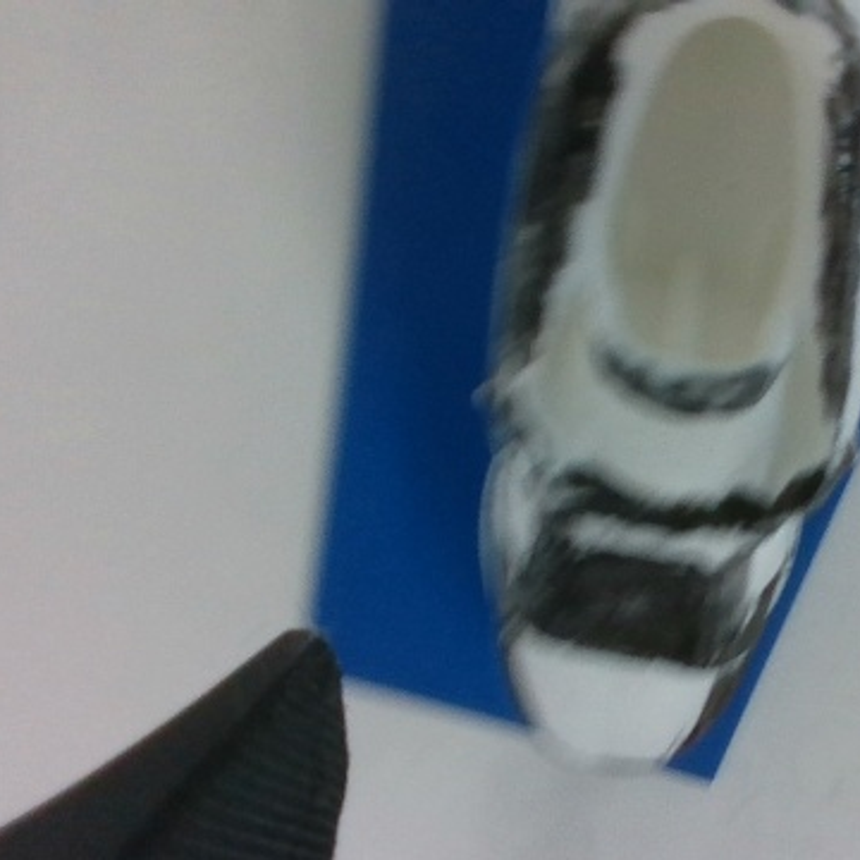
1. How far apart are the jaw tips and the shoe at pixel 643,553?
About 0.048 meters
